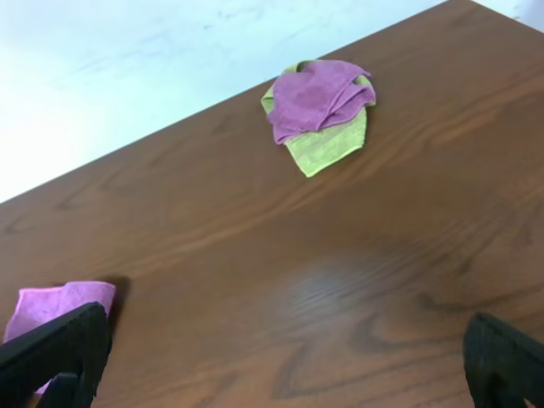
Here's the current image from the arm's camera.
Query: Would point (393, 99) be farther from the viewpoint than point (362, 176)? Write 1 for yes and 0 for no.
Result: 1
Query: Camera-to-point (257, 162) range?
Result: 0.599 m
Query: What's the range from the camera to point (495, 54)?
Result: 0.578 m
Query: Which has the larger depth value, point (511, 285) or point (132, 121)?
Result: Point (132, 121)
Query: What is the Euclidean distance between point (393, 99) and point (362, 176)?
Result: 0.170 m
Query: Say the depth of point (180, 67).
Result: 0.712 m
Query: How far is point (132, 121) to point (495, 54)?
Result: 0.676 m
